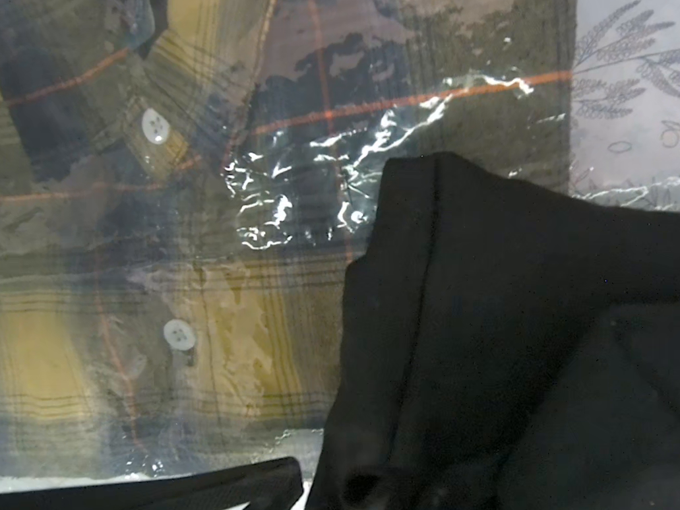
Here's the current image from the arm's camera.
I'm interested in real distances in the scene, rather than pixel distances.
The Euclidean distance from the spot at pixel <153, 141> to the spot at pixel <324, 301> measures 8 cm.
Checking the spot at pixel <243, 482> against the spot at pixel <644, 65>, the farther from the camera turns out to be the spot at pixel <644, 65>.
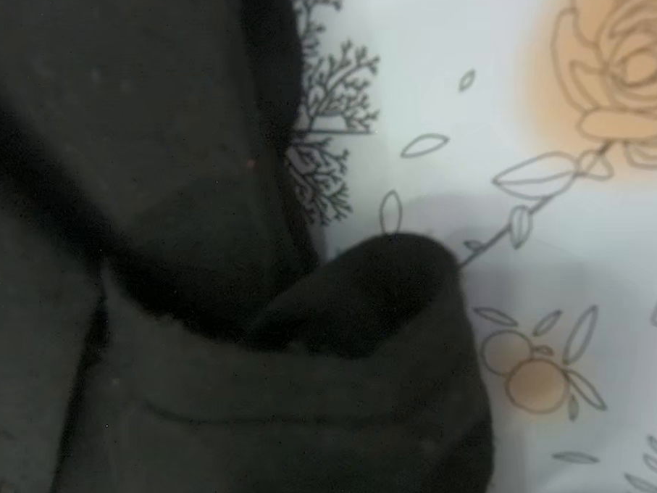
The Euclidean distance from the spot at pixel <513, 366> to the spot at pixel <232, 280> measures 5 cm.
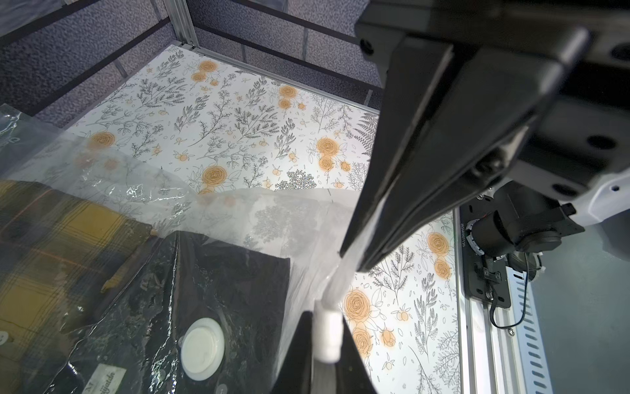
The Euclidean distance from the spot at pixel <247, 338> to the spot at pixel <423, 75> measures 28 cm.
